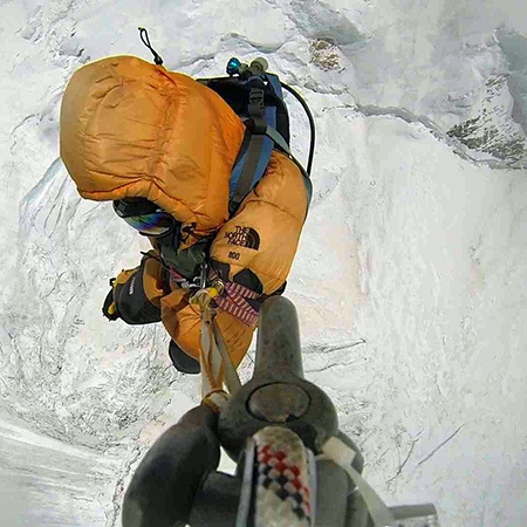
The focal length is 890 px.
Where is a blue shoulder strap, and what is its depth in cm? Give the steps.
Location: (254, 142)
Edge pixels: (233, 213), (272, 74)
Apparent size = sqrt((272 - 233)**2 + (213 - 74)**2) = 144 px
Real size ~ 31.1 cm
Depth = focal length * real size / apparent size = 890 * 31.1 / 144 = 192.2 cm
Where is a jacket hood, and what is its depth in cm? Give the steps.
Location: (149, 138)
Edge pixels: (67, 91), (228, 183)
Apparent size = sqrt((228 - 67)**2 + (183 - 91)**2) = 185 px
Real size ~ 35.3 cm
Depth = focal length * real size / apparent size = 890 * 35.3 / 185 = 169.8 cm
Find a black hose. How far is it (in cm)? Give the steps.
Location: (310, 125)
Edge pixels: (282, 81), (310, 172)
Apparent size = sqrt((310 - 282)**2 + (172 - 81)**2) = 95 px
Real size ~ 24.1 cm
Depth = focal length * real size / apparent size = 890 * 24.1 / 95 = 225.8 cm
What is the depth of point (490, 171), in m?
2.654
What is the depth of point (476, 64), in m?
2.544
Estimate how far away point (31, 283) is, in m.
2.767
